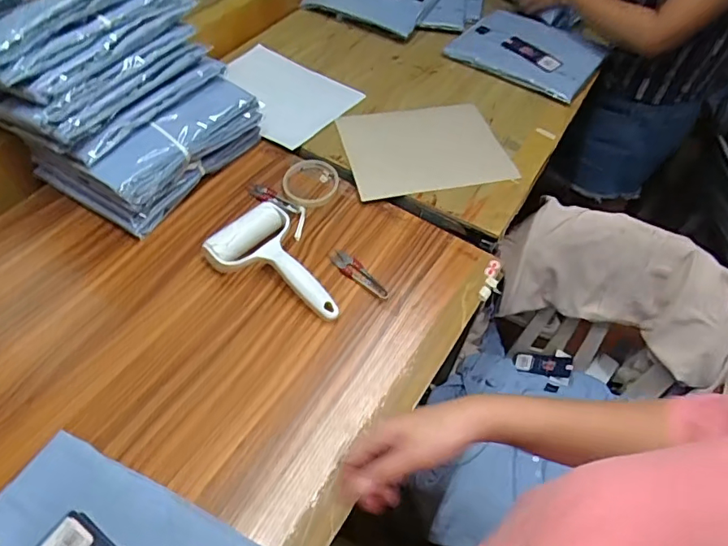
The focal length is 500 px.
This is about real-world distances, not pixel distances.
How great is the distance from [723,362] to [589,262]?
28.4cm

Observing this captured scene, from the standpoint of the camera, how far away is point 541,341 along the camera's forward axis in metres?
1.115

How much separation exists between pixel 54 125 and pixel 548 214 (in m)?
0.767

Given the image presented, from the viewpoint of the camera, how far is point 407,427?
0.418 meters

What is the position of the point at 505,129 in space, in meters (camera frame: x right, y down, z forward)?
(0.240, -0.243, 0.859)

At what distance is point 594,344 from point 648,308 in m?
0.159

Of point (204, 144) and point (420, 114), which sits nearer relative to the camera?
point (204, 144)

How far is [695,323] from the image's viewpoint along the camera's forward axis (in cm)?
89.4

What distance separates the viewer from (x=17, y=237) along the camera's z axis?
66.0 centimetres

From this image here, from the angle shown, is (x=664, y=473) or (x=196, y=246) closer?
(x=664, y=473)

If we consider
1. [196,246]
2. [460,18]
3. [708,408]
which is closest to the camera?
[708,408]

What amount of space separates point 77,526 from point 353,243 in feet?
1.443

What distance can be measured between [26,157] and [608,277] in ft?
3.168

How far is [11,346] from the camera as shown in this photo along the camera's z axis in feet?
1.930

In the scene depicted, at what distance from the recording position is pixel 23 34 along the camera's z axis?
52.9 centimetres

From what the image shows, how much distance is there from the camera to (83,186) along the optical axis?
2.220 ft

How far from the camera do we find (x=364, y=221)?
0.728 m

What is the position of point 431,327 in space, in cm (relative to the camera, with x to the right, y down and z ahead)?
(8.3, 6.7, 62.7)

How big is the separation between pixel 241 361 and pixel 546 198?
65.7 centimetres

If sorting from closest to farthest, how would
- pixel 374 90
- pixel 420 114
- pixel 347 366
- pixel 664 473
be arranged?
1. pixel 664 473
2. pixel 347 366
3. pixel 420 114
4. pixel 374 90

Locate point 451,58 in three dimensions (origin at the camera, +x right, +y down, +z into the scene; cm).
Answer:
(17.0, -41.8, 98.7)

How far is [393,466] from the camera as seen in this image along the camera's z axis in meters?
0.406

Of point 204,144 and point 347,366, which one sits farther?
point 204,144
